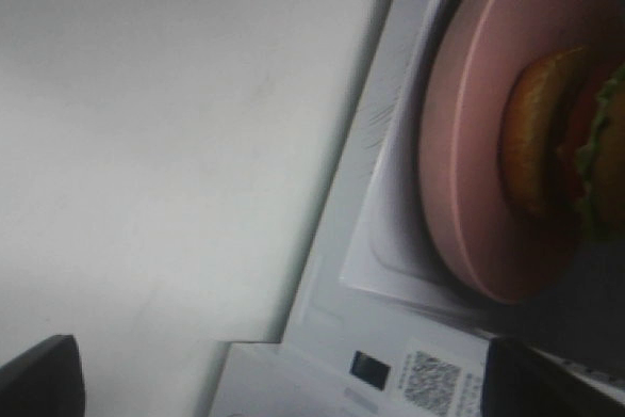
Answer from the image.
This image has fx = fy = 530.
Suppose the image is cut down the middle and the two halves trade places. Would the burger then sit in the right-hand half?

No

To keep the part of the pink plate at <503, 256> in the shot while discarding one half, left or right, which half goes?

Left

